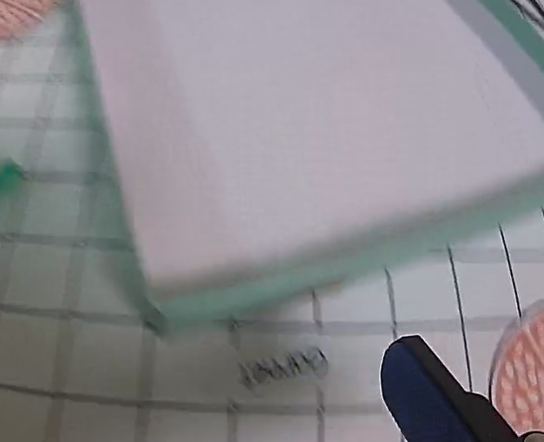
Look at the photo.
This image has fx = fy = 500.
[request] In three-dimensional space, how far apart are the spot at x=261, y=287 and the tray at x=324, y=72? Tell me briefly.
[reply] About 4.8 inches.
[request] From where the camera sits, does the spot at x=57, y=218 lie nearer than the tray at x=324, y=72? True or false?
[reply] True.
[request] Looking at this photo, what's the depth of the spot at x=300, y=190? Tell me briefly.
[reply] About 7.9 inches.
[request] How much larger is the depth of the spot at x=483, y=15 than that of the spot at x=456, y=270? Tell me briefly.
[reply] That's about 2.8 inches.
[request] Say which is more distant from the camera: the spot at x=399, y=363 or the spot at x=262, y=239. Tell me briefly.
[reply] The more distant is the spot at x=262, y=239.
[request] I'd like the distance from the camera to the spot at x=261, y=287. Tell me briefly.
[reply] It's roughly 6.2 inches from the lens.
